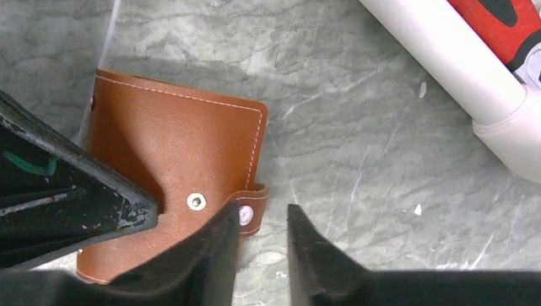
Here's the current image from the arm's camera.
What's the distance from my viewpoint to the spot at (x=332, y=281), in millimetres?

71 millimetres

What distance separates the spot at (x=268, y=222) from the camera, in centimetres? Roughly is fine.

20 centimetres

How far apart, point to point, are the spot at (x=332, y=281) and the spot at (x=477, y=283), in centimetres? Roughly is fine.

4 centimetres

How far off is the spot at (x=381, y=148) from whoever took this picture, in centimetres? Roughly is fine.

20 centimetres

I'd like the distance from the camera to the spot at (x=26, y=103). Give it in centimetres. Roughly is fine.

18 centimetres

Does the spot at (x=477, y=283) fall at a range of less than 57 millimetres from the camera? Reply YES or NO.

YES

